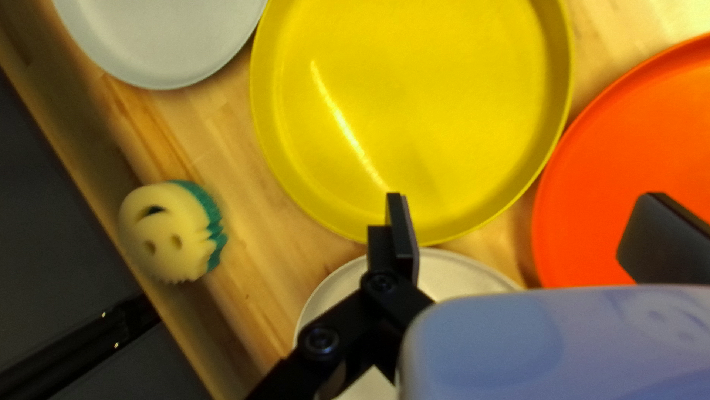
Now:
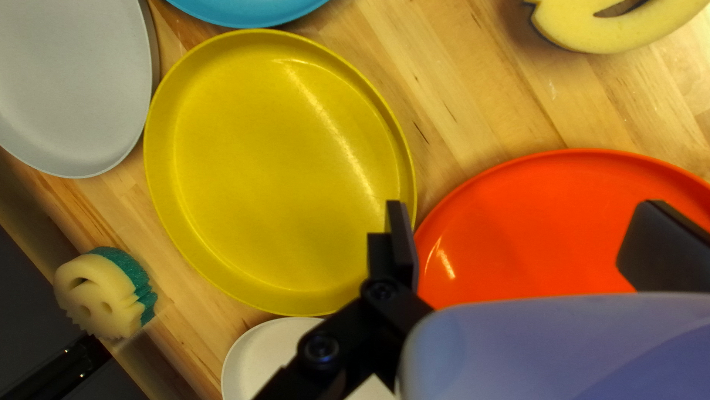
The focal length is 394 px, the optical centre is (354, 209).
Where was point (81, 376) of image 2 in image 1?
[115, 346]
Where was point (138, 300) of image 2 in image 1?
[210, 237]
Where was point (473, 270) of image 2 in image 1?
[618, 190]
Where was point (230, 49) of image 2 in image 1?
out of view
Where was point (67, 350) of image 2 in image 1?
[104, 314]
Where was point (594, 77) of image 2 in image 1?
out of view
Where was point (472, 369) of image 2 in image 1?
on the gripper
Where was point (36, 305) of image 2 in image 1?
[77, 260]
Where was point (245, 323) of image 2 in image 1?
[327, 269]
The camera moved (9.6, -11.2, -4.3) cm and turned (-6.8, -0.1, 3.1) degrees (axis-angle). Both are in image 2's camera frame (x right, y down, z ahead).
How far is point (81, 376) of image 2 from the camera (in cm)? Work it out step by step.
Match in image 1: (115, 346)
Lens distortion: small
With the camera's turn undone = (115, 346) rotated by (6.8, 0.1, -3.1) degrees = (130, 307)
Parallax in y = 307 - 376 = -69 px
Pixels from centre = 307 - 209 = 98 px
Depth = (focal length * move down - pixels from centre * move ahead) / parallax = (394 * (-11.2) - 98 * (-4.3)) / (-69) = (-4412.8 - (-421.4)) / (-69) = -3991.4 / (-69) = 57.8 cm
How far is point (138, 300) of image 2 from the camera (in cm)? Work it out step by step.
Match in image 1: (210, 237)
Lens distortion: small
With the camera's turn undone = (210, 237) rotated by (6.8, 0.1, -3.1) degrees = (212, 198)
Parallax in y = 198 - 300 = -102 px
Pixels from centre = 198 - 209 = -11 px
Depth = (focal length * move down - pixels from centre * move ahead) / parallax = (394 * (-11.2) - (-11) * (-4.3)) / (-102) = (-4412.8 - 47.3) / (-102) = -4460.1 / (-102) = 43.7 cm
